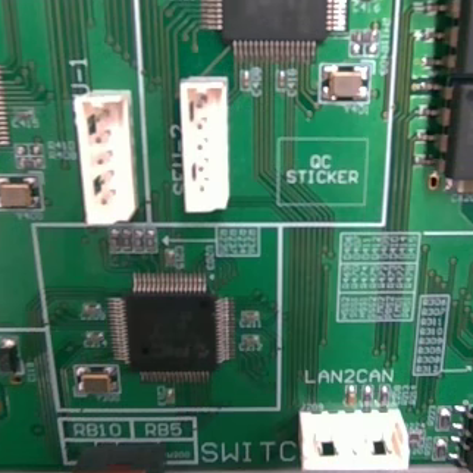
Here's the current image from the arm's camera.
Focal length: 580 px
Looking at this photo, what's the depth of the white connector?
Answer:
Approximately 6.7 cm.
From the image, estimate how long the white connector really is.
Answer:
Approximately 1.2 cm.
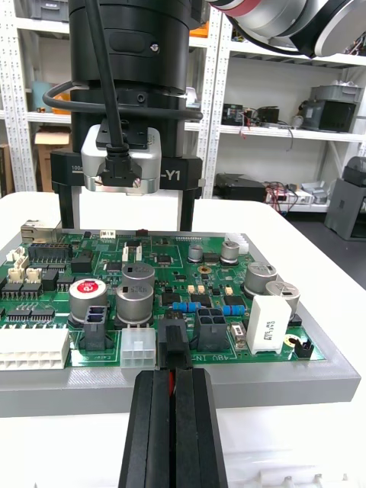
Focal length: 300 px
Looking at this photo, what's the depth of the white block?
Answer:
Approximately 12.8 cm.
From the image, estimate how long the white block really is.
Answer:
Approximately 2.5 cm.
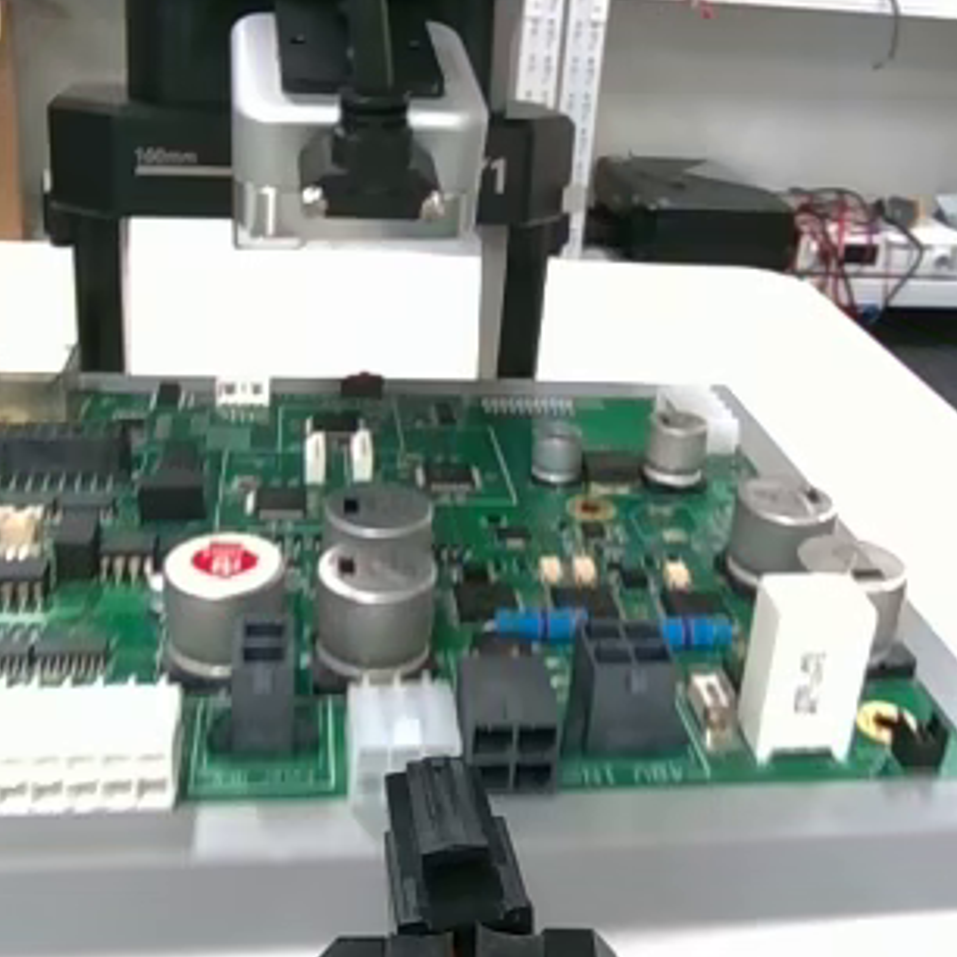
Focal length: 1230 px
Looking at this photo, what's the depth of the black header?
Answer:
Approximately 16.4 cm.
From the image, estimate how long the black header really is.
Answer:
Approximately 2.0 cm.
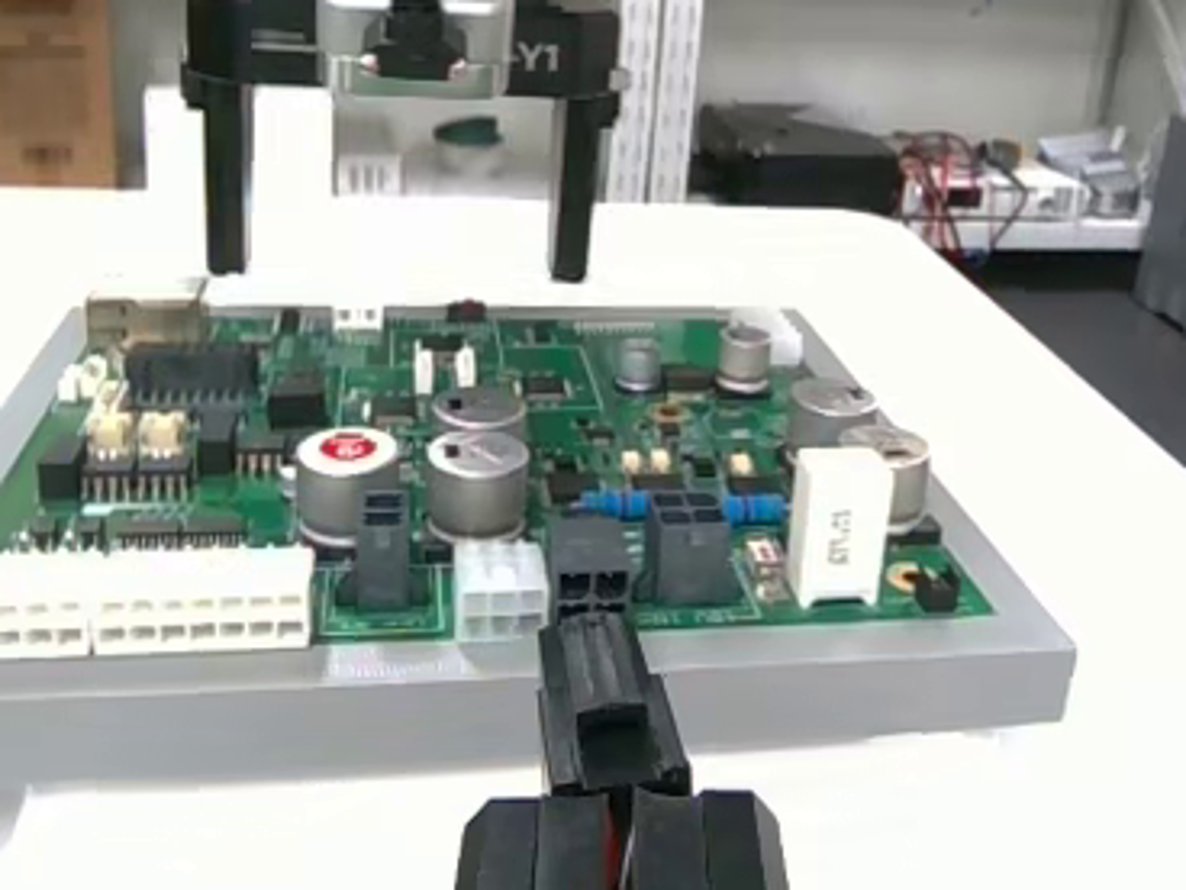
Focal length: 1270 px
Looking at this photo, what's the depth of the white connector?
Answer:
Approximately 20.3 cm.
